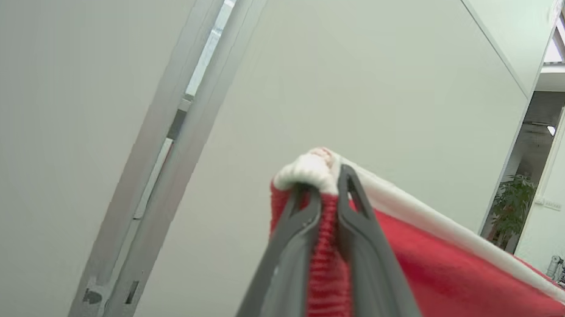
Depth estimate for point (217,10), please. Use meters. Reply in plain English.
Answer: Looking through the camera, point (217,10) is about 0.418 meters away.
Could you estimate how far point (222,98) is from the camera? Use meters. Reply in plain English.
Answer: From the viewpoint of this photo, point (222,98) is 0.446 meters away.
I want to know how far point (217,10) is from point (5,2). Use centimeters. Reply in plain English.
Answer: Straight-line distance, point (217,10) to point (5,2): 22.3 centimeters.
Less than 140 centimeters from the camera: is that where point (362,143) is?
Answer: Yes.
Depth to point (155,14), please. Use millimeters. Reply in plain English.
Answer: The distance from the camera to point (155,14) is 382 millimeters.
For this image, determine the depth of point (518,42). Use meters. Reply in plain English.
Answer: In this image, the depth of point (518,42) is roughly 0.779 meters.
